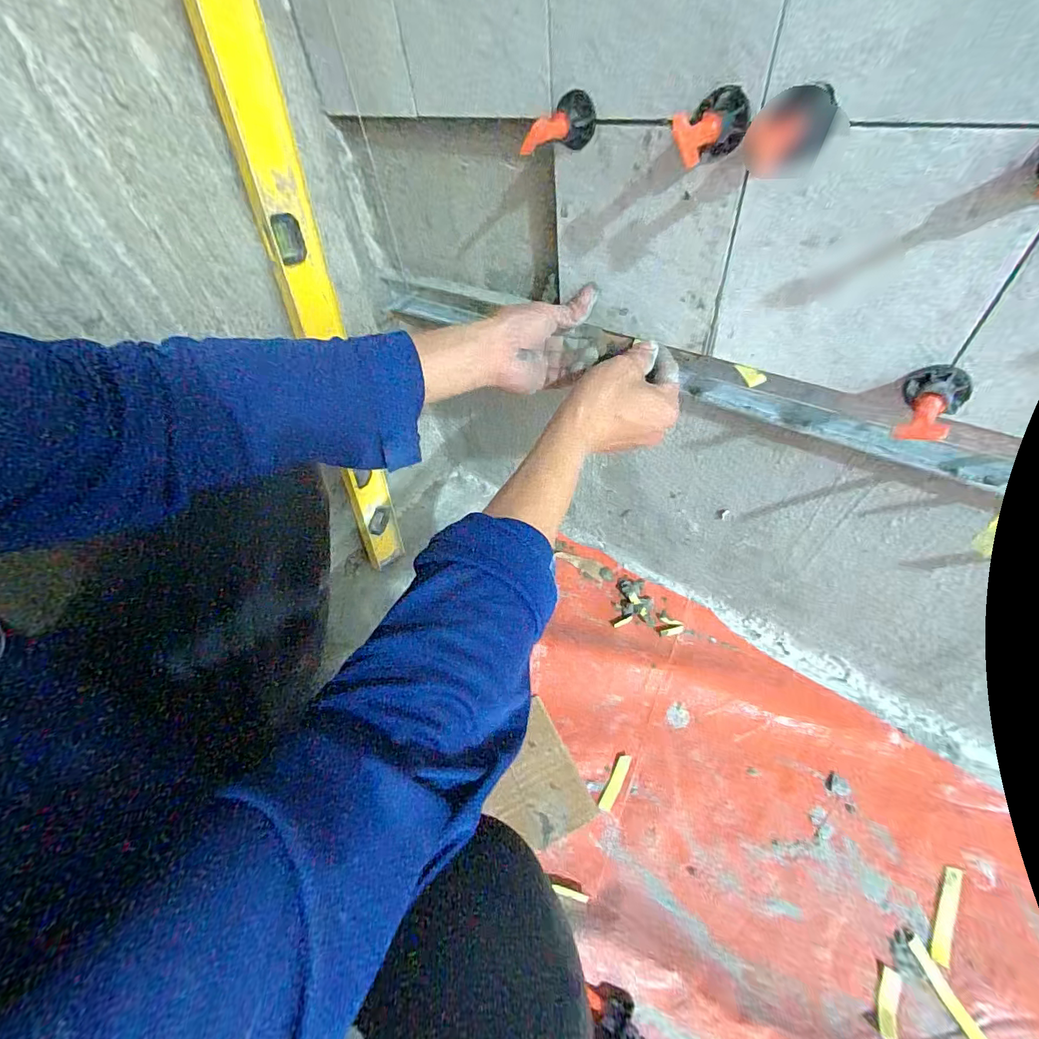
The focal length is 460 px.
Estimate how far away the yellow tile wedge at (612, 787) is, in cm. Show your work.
Endpoints: (628, 754), (602, 812)
True span ≈ 7.1 cm
Span in the image = √((628 − 602)² + (812 − 754)²) = 64 px
Depth = focal length × true span ÷ span in the image = 460 × 7.1 ÷ 64 = 51.0 cm
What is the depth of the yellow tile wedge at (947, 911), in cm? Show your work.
Endpoints: (954, 867), (939, 965)
True span ≈ 8.9 cm
Span in the image = √((954 − 939)² + (965 − 867)²) = 99 px
Depth = focal length × true span ÷ span in the image = 460 × 8.9 ÷ 99 = 41.4 cm
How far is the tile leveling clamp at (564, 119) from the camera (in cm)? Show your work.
Endpoints: (522, 156), (589, 95)
True span ≈ 6.3 cm
Span in the image = √((589 − 522)² + (156 − 95)²) = 91 px
Depth = focal length × true span ÷ span in the image = 460 × 6.3 ÷ 91 = 31.8 cm
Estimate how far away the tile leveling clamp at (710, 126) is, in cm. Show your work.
Endpoints: (677, 150), (750, 103)
True span ≈ 5.0 cm
Span in the image = √((750 − 677)² + (150 − 103)²) = 87 px
Depth = focal length × true span ÷ span in the image = 460 × 5.0 ÷ 87 = 26.4 cm
